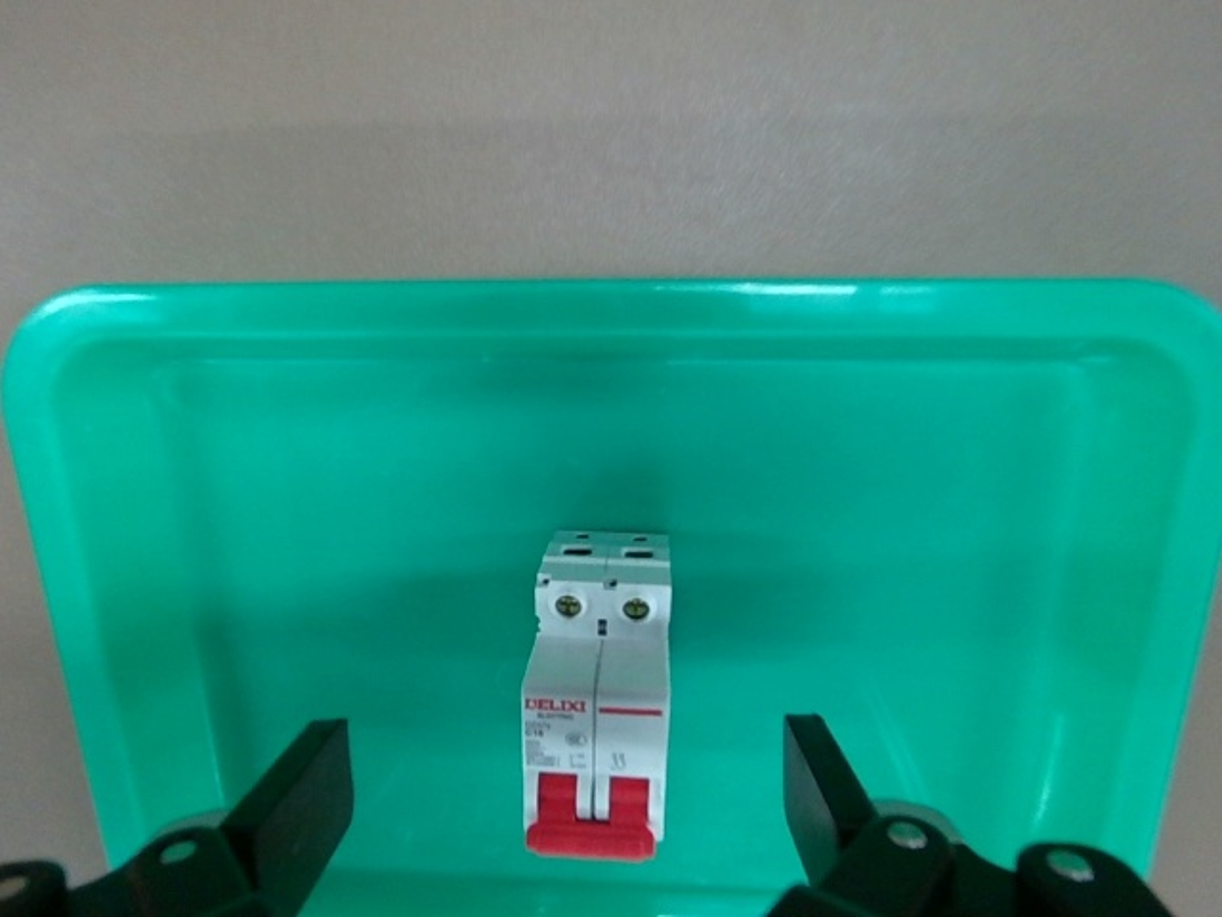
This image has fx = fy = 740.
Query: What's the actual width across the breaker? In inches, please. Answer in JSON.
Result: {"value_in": 1.4}
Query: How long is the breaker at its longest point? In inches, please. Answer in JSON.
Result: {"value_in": 3.4}
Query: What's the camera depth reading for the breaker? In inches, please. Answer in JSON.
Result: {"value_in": 7.0}
